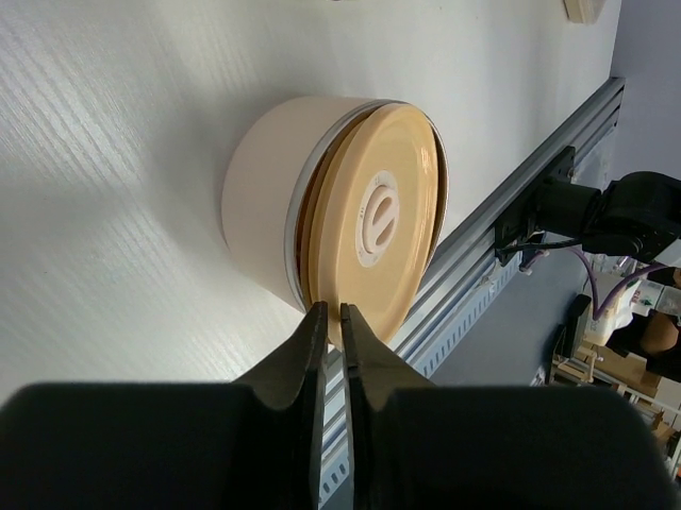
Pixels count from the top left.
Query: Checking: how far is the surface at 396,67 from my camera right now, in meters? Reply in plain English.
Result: The surface at 396,67 sits 0.269 m from the camera.
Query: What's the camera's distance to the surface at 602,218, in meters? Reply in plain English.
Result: Seen from the camera, the surface at 602,218 lies at a depth of 0.438 m.
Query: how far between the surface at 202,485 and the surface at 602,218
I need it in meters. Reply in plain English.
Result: The surface at 202,485 and the surface at 602,218 sit about 0.502 m from each other.
